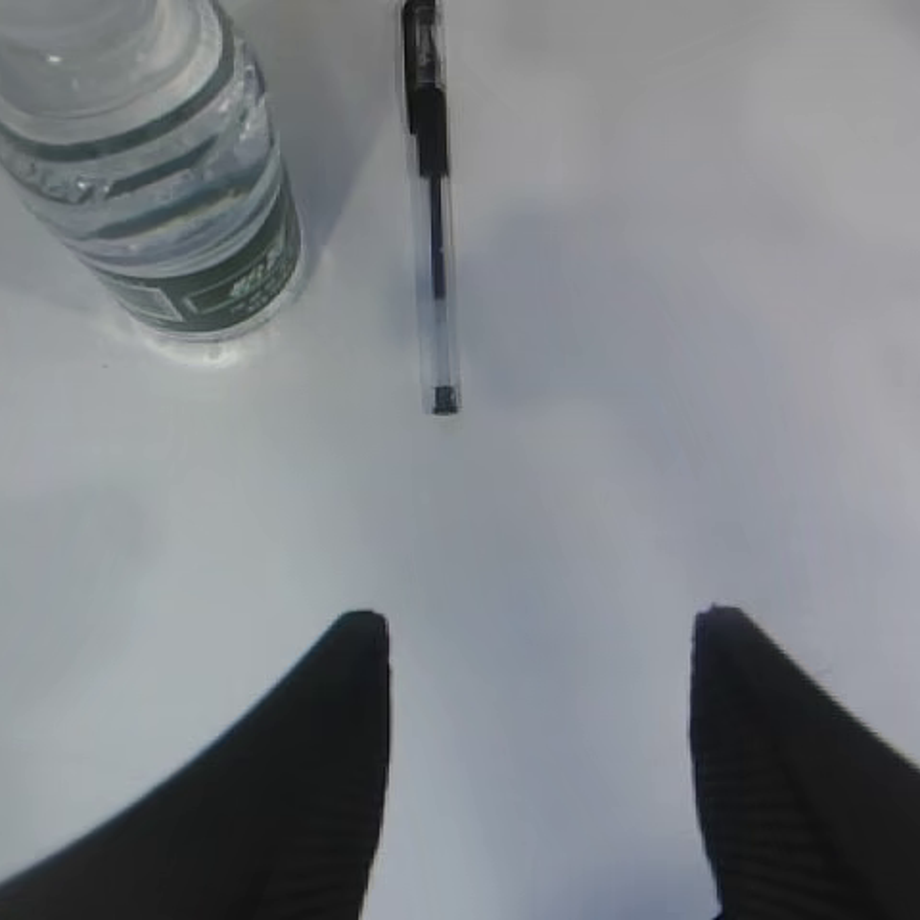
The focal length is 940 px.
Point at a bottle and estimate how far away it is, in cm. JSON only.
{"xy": [123, 110], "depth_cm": 17.7}
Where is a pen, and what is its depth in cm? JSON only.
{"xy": [437, 288], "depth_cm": 32.3}
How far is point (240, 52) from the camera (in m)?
0.20
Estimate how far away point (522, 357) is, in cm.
32.5
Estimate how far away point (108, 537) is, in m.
0.29
